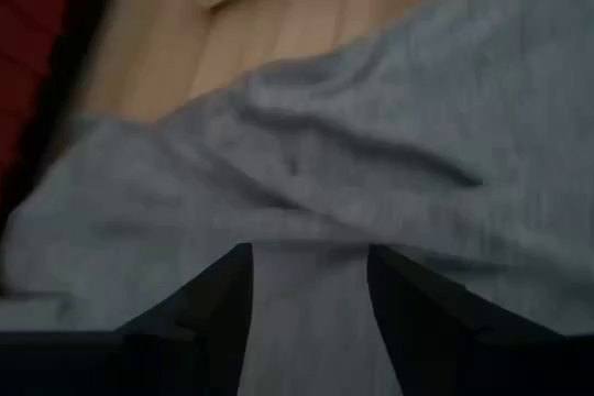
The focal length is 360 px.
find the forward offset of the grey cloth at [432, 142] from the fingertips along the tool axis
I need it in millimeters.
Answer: 64
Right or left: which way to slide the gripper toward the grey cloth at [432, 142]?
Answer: right
